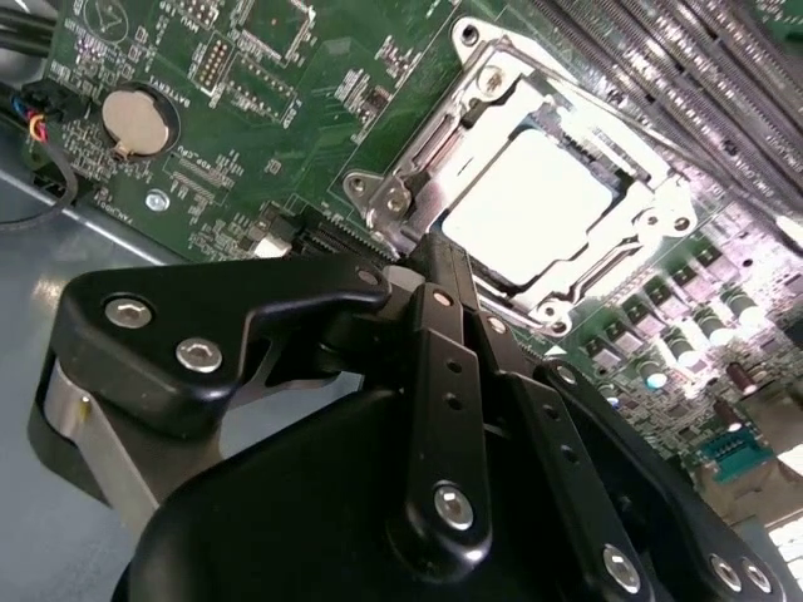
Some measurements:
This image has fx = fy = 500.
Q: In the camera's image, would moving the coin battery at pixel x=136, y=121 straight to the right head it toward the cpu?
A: yes
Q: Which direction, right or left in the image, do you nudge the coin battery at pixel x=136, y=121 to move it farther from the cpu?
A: left
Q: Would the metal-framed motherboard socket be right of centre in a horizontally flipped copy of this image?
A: no
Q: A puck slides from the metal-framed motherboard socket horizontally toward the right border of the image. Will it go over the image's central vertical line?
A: no
